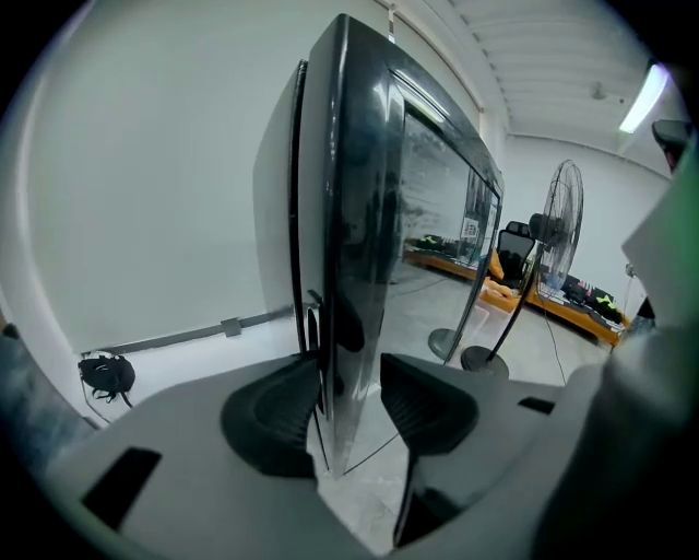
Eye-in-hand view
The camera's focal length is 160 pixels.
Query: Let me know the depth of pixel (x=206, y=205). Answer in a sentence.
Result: I'd say 42.1 cm.
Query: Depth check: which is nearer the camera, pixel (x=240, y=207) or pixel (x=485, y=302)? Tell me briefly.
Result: Should be pixel (x=240, y=207).
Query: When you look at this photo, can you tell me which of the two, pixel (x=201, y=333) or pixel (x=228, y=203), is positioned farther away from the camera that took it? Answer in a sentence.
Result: I'd go with pixel (x=201, y=333).
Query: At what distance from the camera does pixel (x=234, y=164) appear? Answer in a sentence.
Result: That's 42.1 cm.
